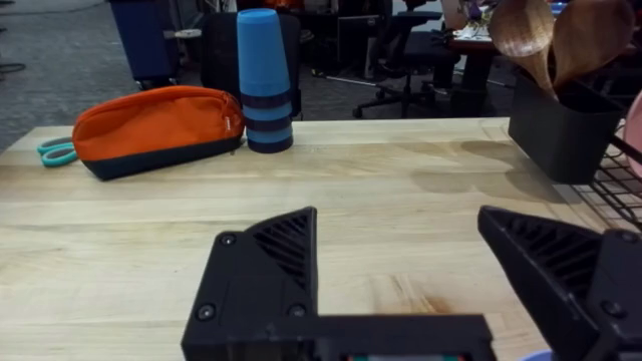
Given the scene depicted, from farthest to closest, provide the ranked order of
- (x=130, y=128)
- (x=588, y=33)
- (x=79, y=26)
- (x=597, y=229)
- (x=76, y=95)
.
(x=79, y=26)
(x=76, y=95)
(x=130, y=128)
(x=597, y=229)
(x=588, y=33)

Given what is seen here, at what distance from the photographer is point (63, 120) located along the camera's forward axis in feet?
8.606

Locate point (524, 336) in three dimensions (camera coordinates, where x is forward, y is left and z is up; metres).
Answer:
(0.308, -0.174, -0.129)

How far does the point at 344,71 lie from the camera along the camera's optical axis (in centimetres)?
320.2

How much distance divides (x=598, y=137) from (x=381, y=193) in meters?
0.248

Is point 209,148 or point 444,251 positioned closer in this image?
point 444,251

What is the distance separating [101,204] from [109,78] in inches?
133.00

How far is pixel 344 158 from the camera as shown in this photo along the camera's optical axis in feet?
1.705

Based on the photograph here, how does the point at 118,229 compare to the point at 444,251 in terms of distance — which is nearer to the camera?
the point at 444,251

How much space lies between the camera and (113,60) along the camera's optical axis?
142.14 inches

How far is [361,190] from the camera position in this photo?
0.463 meters

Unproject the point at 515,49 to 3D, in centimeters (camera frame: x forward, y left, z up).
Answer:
(44.0, -23.7, 16.2)

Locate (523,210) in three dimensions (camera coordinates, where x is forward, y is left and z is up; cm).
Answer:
(43.1, -24.2, -3.1)

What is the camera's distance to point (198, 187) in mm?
472

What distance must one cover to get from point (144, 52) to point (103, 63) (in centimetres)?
127.7

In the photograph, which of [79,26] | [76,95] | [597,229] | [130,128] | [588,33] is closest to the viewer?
[588,33]

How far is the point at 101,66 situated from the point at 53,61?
57.4 cm

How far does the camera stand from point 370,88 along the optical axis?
2.887 meters

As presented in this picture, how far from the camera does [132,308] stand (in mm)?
331

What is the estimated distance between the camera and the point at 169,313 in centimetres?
32.7

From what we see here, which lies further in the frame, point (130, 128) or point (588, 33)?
point (130, 128)

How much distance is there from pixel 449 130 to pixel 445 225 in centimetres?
22.6

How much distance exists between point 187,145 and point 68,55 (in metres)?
4.182
